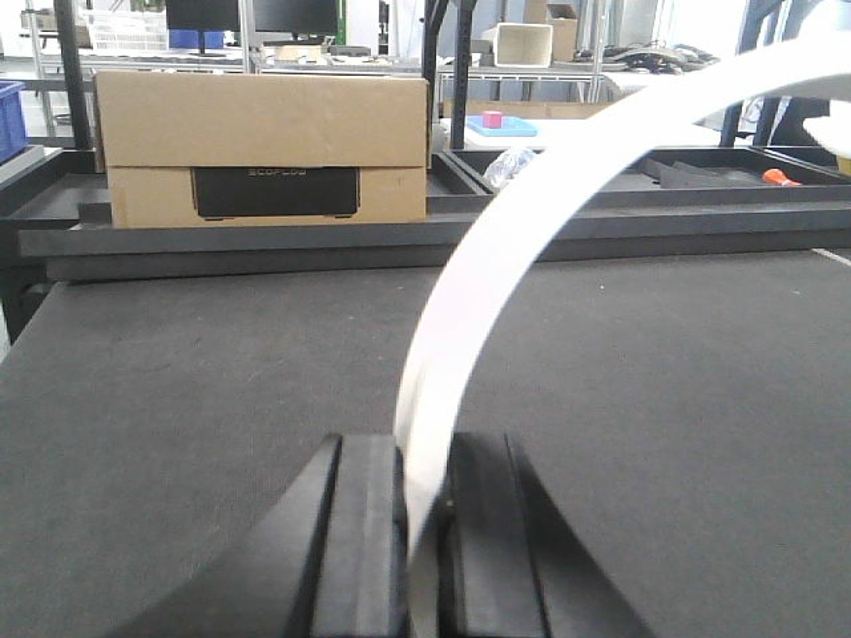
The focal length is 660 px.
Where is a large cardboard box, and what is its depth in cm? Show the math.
Position in the image: (205, 149)
Opposite edges: (104, 150), (424, 145)
Size in pixels = sqrt((424 - 104)^2 + (150 - 145)^2) = 320 px
True size ≈ 44.3 cm
Distance from the camera = focal length * true size / size in pixels = 660 * 44.3 / 320 = 91.4 cm
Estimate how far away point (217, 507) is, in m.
0.54
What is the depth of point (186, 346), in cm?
78.4
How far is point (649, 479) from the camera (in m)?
0.57
